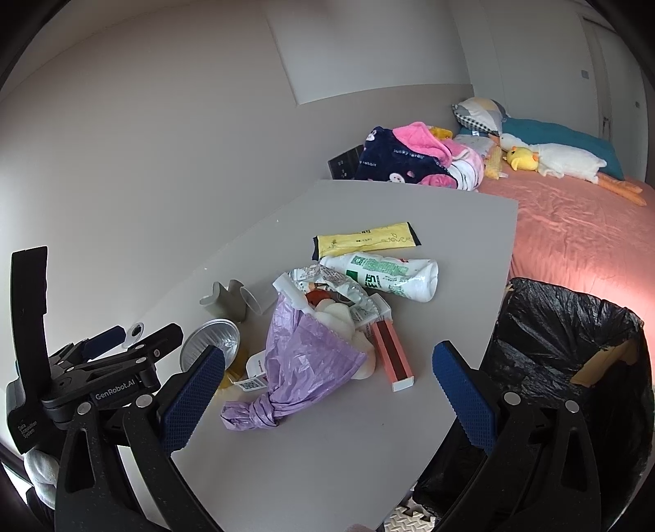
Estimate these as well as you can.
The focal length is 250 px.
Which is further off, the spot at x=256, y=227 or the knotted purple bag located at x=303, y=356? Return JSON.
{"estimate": "spot at x=256, y=227"}
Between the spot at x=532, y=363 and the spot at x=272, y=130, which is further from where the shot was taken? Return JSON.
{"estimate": "spot at x=272, y=130"}
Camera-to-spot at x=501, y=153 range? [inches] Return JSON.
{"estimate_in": 45.3}
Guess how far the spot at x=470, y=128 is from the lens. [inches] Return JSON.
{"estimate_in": 53.7}
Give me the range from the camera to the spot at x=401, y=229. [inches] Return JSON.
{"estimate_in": 13.4}
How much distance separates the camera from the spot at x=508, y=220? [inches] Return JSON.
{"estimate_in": 12.3}
